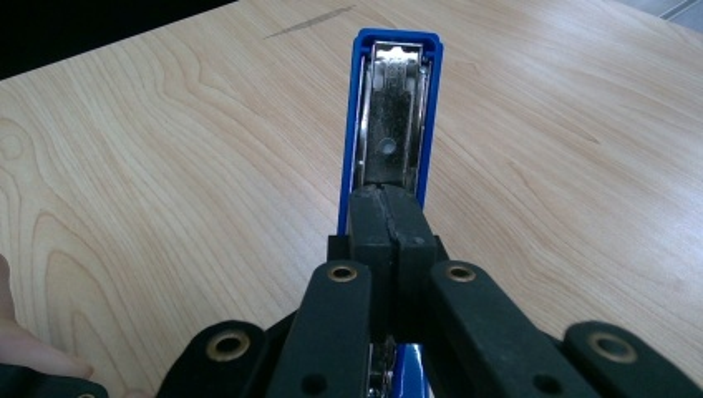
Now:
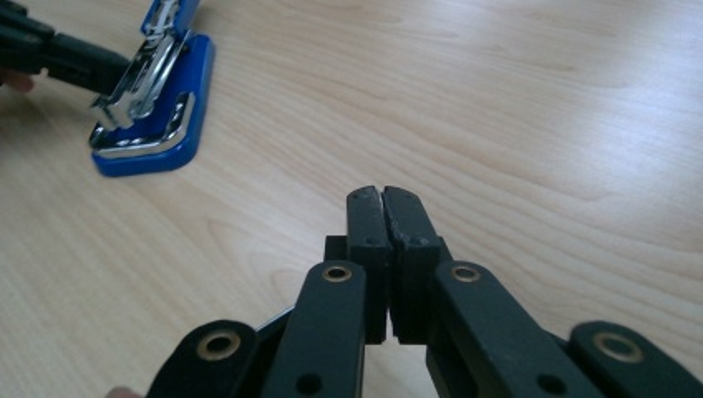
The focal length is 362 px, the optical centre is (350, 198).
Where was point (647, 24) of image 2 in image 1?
out of view
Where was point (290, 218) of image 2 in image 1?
out of view
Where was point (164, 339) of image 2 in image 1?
out of view
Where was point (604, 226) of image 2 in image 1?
out of view
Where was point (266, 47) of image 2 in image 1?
hidden
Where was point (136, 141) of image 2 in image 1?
out of view
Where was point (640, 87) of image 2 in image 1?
out of view
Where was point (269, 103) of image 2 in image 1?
out of view
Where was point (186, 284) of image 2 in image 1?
out of view
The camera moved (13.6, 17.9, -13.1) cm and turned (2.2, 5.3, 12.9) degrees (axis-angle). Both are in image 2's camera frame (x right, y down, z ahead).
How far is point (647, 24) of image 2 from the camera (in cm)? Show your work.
In image 1: out of view, so can't triangulate
Depth ≈ 26.7 cm
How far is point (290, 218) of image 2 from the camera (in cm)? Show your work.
In image 1: out of view, so can't triangulate
Depth ≈ 17.7 cm
